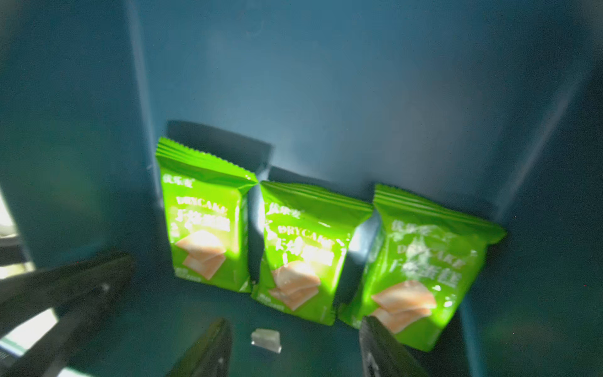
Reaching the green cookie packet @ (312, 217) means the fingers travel 1 millimetre to the right, 38 millimetres up and 18 millimetres forward.
